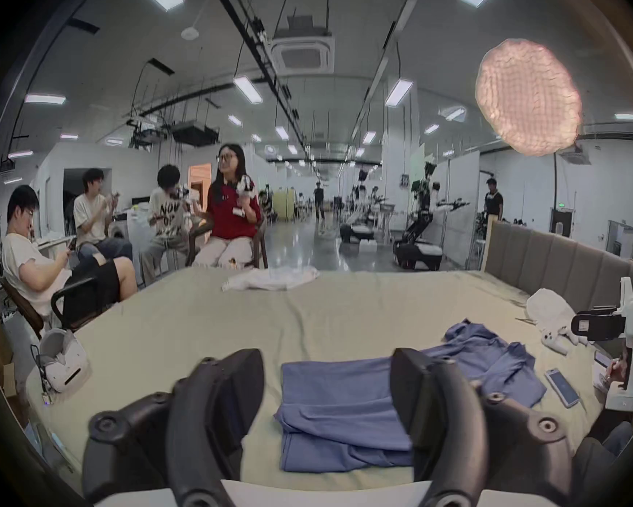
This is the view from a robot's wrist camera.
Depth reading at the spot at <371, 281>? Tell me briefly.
The camera is 0.98 metres from the spot at <371, 281>.

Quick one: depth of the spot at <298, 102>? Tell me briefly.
Close to 6.32 metres.

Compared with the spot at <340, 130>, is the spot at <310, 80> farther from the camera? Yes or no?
No

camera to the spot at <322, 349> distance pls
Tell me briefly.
Estimated at 0.50 metres.

